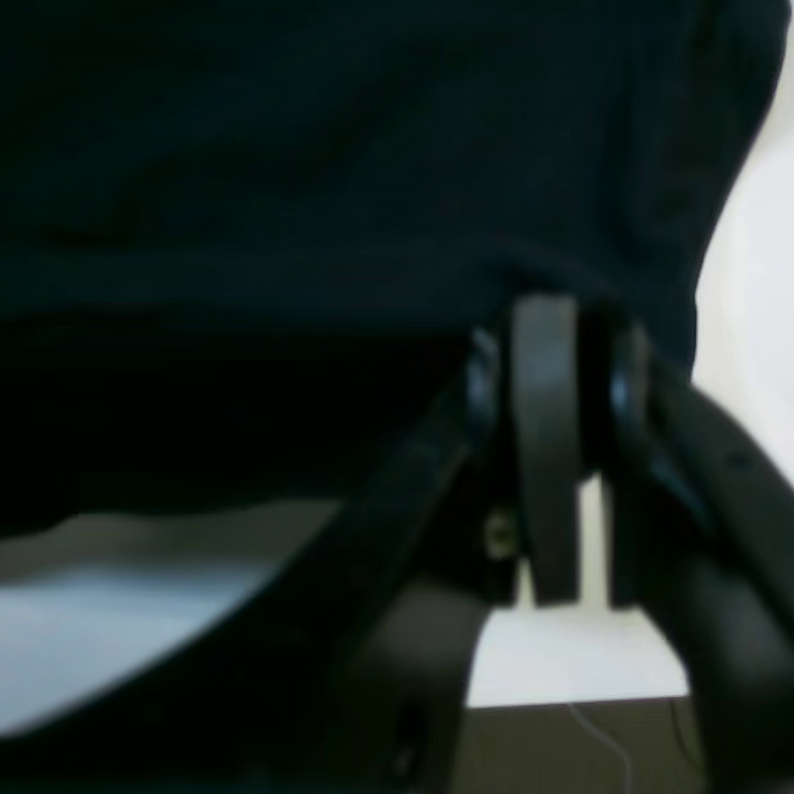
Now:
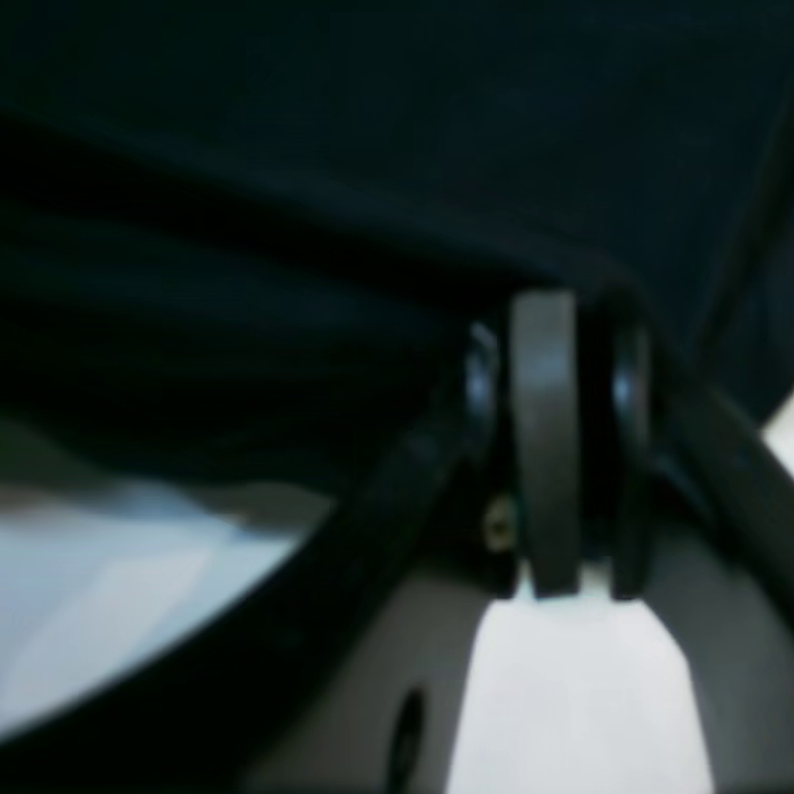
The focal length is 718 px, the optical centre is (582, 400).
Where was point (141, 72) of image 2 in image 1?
out of view
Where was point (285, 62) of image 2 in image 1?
out of view
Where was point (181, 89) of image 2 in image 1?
out of view
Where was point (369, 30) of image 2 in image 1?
out of view
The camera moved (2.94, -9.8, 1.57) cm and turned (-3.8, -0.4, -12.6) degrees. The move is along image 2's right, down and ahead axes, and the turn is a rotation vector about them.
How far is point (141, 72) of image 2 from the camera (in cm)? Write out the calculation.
In image 1: out of view, so can't triangulate
Estimated depth ≈ 16.5 cm
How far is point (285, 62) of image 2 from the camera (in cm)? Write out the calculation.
In image 1: out of view, so can't triangulate
Estimated depth ≈ 17.3 cm
